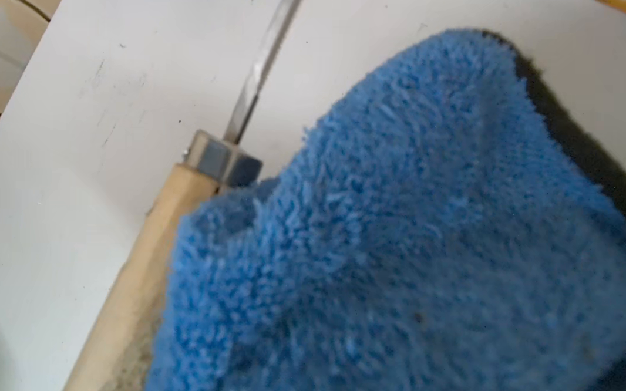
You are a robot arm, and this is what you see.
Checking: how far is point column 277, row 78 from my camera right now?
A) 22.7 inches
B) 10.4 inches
B)
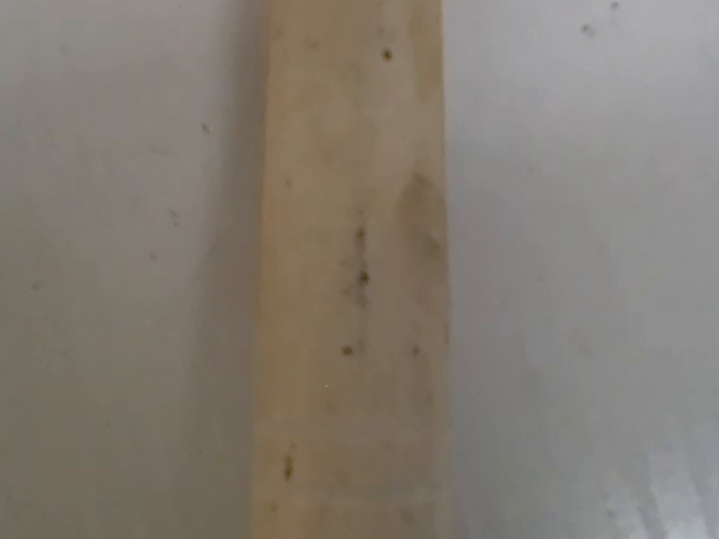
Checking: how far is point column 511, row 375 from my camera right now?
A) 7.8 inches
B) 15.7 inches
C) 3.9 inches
C)
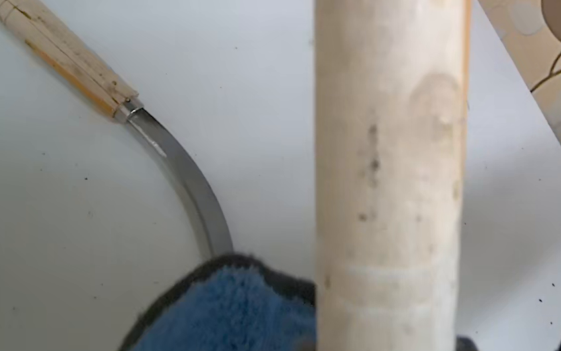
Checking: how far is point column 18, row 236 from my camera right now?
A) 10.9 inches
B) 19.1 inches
A)
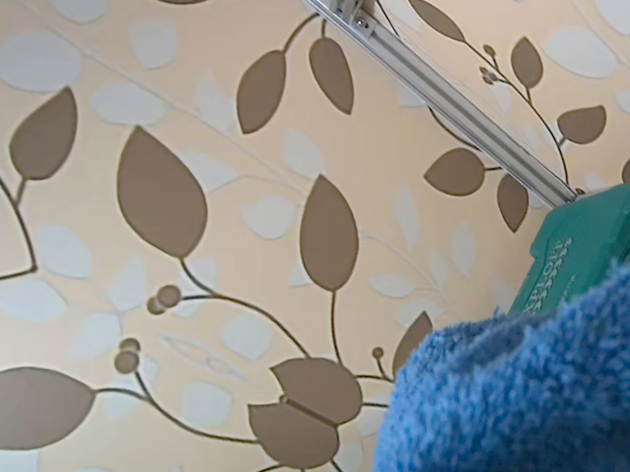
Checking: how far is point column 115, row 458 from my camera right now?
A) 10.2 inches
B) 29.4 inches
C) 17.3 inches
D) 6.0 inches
B)
